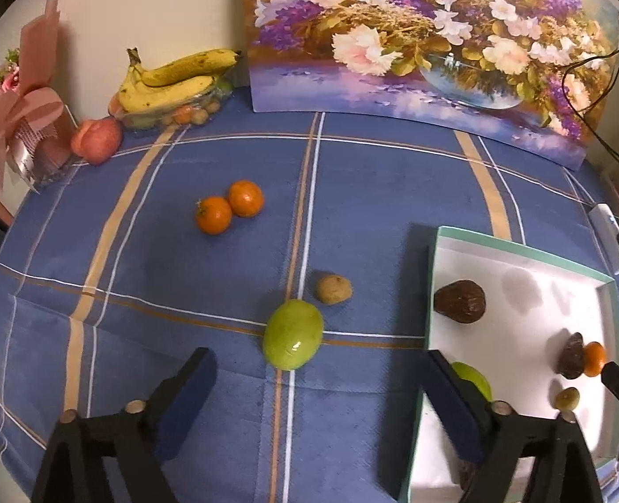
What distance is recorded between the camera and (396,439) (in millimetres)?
156

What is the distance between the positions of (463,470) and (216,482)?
0.634 feet

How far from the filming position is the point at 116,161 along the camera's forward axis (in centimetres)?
32.7

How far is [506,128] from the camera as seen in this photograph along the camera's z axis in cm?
30.1

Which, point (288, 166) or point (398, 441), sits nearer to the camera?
point (398, 441)

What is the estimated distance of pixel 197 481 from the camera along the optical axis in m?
0.139

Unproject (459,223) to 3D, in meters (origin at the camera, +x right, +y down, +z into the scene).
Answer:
(0.149, -0.030, 0.239)

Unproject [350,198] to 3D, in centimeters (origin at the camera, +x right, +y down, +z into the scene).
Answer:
(3.9, -5.2, 25.9)

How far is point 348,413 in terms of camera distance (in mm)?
169

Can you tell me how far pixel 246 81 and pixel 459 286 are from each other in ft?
1.464

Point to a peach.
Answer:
[95,139]

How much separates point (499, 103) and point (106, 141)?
1.933 feet

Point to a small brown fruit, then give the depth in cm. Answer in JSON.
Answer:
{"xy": [332, 289], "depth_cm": 19.8}

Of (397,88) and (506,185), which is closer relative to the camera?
(506,185)

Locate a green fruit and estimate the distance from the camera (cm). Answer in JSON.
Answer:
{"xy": [293, 333], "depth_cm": 16.8}

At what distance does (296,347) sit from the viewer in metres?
0.166

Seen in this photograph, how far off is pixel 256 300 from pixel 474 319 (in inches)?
6.95

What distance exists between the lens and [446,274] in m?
0.217

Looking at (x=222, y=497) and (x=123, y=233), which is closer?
(x=222, y=497)

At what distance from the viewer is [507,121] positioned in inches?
11.50
